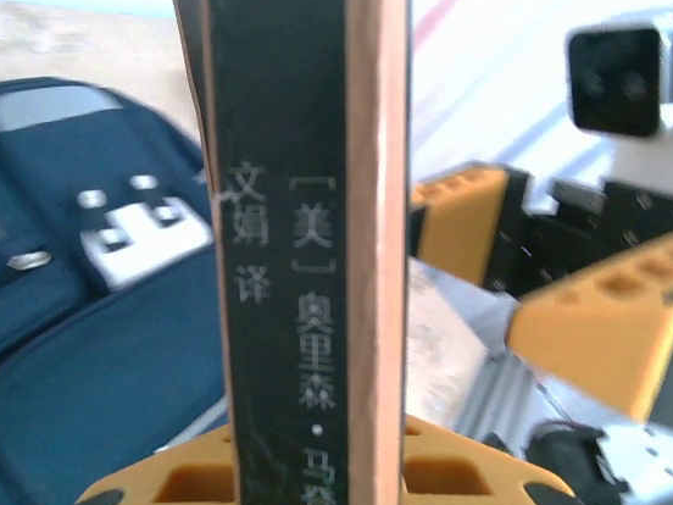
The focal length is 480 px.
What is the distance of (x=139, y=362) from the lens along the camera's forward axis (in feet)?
1.02

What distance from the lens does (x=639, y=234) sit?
18.5 cm

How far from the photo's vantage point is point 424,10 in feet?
2.32

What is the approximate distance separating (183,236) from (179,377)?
137mm

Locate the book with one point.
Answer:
(306, 234)

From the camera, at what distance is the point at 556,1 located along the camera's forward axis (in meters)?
0.63

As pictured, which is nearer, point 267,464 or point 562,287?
point 267,464

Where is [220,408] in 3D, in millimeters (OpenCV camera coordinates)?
(-82, 109, 328)

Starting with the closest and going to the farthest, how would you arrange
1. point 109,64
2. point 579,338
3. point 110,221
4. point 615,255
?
point 579,338 → point 615,255 → point 110,221 → point 109,64

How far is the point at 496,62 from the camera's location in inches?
26.88

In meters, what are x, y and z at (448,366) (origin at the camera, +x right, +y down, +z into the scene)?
(0.152, 0.156, 0.657)

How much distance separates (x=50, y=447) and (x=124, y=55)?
51.5 cm

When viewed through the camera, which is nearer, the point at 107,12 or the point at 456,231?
the point at 456,231

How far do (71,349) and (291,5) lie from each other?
313 mm

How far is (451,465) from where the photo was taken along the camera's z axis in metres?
0.07

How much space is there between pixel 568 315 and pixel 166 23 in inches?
30.03

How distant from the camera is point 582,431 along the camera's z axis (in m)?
0.46

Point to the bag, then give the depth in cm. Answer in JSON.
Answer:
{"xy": [50, 332], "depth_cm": 28.6}

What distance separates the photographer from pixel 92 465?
25.9 cm
